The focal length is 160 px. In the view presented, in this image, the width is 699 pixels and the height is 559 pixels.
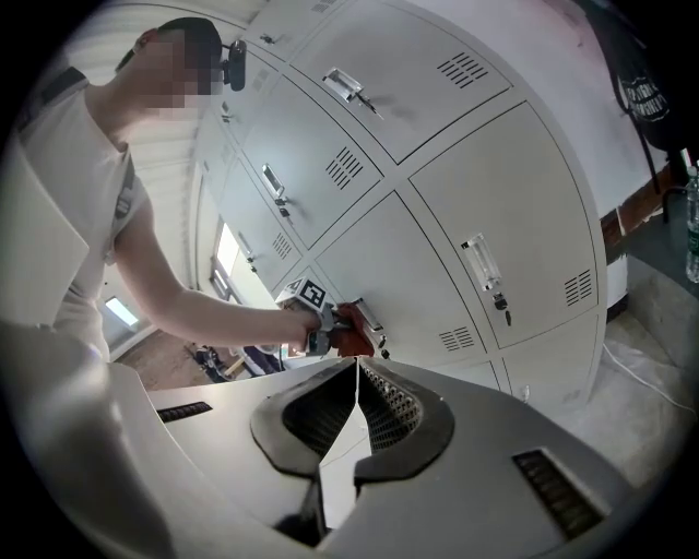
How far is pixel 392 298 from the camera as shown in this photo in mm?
332

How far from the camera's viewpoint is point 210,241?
6.886ft

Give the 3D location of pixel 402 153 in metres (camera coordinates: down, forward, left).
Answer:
(-0.191, 0.212, -0.076)

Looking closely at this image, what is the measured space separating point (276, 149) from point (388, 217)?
30.3cm

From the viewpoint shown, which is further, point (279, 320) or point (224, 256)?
point (224, 256)

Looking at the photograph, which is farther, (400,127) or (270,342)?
(270,342)

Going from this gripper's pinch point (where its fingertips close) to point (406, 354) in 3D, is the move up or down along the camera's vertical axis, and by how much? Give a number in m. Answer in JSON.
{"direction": "down", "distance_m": 0.135}

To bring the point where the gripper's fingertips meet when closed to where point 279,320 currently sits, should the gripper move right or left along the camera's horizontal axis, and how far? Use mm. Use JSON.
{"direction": "left", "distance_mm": 125}

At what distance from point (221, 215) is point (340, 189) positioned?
55.4cm

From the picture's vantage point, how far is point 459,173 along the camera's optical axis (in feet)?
0.621

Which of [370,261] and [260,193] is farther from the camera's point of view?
[260,193]

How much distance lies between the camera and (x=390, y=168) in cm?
23.1

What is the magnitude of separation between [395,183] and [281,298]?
0.294 meters

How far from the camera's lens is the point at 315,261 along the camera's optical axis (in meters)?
0.385

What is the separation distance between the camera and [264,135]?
299mm

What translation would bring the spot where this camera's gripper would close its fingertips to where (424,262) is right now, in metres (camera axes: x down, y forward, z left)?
(-0.080, 0.165, -0.130)

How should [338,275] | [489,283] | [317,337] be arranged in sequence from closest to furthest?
[489,283]
[317,337]
[338,275]

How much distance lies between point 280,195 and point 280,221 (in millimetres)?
62

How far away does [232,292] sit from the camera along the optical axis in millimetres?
2614

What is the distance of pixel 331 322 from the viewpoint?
1.094 ft

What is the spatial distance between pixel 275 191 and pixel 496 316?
1.768 ft

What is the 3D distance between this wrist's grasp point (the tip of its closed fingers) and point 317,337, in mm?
214

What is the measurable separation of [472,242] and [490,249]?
32 mm

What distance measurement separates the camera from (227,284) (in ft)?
8.497

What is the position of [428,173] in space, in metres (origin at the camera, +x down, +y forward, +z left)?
(-0.157, 0.209, -0.113)

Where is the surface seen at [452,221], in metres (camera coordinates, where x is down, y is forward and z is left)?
(-0.087, 0.223, -0.152)

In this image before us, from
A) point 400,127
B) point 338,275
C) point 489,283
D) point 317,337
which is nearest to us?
point 400,127
